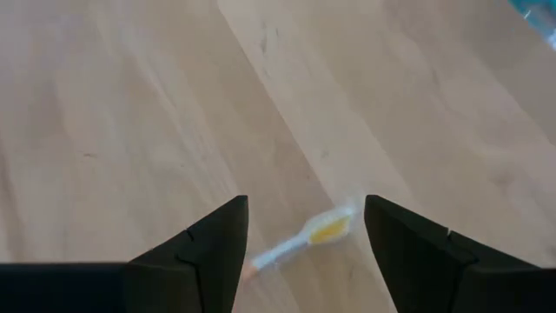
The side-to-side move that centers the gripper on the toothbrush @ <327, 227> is 2cm right.
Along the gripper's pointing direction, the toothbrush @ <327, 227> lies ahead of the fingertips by 5cm.
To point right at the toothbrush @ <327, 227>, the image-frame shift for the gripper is down.
